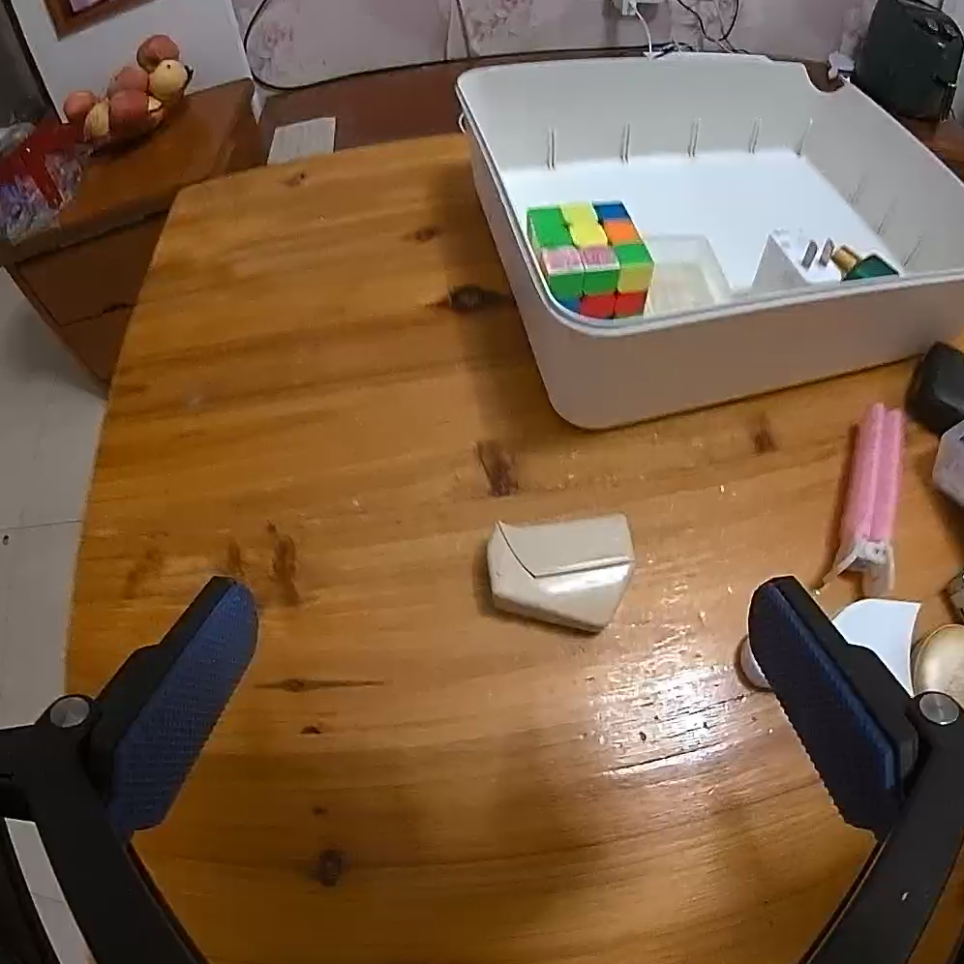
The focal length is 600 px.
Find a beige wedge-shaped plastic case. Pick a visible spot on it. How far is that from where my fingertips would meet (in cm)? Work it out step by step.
Where the fingertips would meet: at (495, 567), depth ~ 13.1 cm
Beige wedge-shaped plastic case: at (561, 570), depth ~ 22.5 cm
Forward = object depth - fingertip depth = 22.5 - 13.1 = 9.4 cm
Right of the fingertips ~ 2.6 cm
Down from the fingertips ~ 2.7 cm
Total distance = sqrt(forward**2 + right**2 + down**2) = sqrt(9.4**2 + 2.6**2 + 2.7**2) = 10.1 cm
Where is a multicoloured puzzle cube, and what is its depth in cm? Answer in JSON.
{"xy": [590, 260], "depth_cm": 27.4}
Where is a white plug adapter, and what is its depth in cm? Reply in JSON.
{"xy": [792, 260], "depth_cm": 27.6}
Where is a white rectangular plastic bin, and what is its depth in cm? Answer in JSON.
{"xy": [700, 367], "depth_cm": 25.1}
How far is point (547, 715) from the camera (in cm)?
21.5
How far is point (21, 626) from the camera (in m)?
0.839
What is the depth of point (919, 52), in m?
0.910
